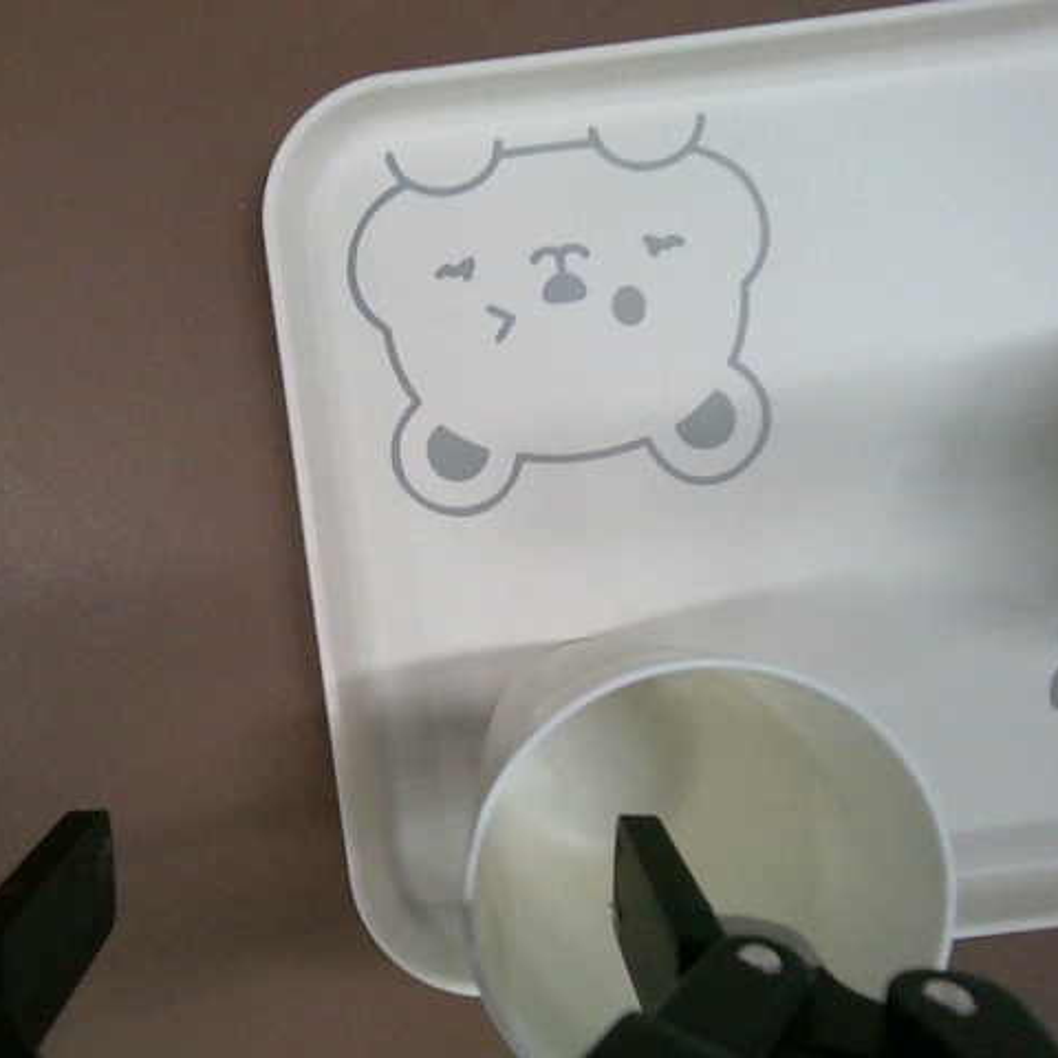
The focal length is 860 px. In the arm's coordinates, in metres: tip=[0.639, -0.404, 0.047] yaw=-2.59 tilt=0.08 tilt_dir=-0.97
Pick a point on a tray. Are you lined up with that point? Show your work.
Tray: pixel (697, 340)
Going straight down, the gripper lands at: (377, 785)
Gap right in the picture ~ 0.082 m
Gap up in the picture ~ 0.108 m
Picture right, in the arm's axes = (cos(yaw), sin(yaw)) = (cos(-2.59), sin(-2.59)) = (-0.852, -0.524)
Picture up, in the arm's axes = (-sin(yaw), cos(yaw)) = (0.524, -0.852)
Move = gap right * picture right + gap up * picture up = 0.082 * (-0.852, -0.524) + 0.108 * (0.524, -0.852) = (-0.013, -0.135) m
Goal = tip + move = (0.639, -0.404) + (-0.013, -0.135) = (0.626, -0.539) m
Length of the move = sqrt((-0.013)**2 + (-0.135)**2) = 0.136 m
Lined up (within 0.02 m)? 0.136 >= 0.02, so no
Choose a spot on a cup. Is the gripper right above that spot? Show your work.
Cup: pixel (799, 814)
Going straight down, the gripper lands at: (377, 785)
Gap right in the picture ~ 0.093 m
Gap up in the picture ~ 0.000 m
Picture right, in the arm's axes = (cos(yaw), sin(yaw)) = (cos(-2.59), sin(-2.59)) = (-0.852, -0.524)
Picture up, in the arm's axes = (-sin(yaw), cos(yaw)) = (0.524, -0.852)
Move = gap right * picture right + gap up * picture up = 0.093 * (-0.852, -0.524) + 0.000 * (0.524, -0.852) = (-0.079, -0.049) m
Goal = tip + move = (0.639, -0.404) + (-0.079, -0.049) = (0.560, -0.453) m
Length of the move = sqrt((-0.079)**2 + (-0.049)**2) = 0.093 m
Lined up (within 0.02 m)? 0.093 >= 0.02, so no
